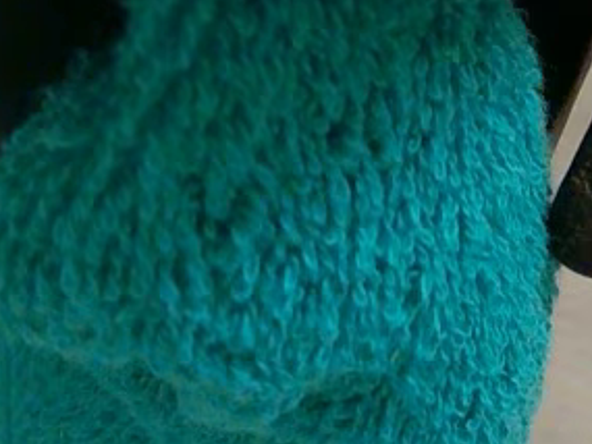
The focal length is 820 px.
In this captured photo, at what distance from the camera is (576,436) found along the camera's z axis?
20.17 inches

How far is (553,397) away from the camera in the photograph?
0.522 m

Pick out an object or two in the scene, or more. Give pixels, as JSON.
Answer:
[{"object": "towel", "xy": [214, 283]}]

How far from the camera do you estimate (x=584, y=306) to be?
20.97 inches

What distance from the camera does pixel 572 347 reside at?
528mm
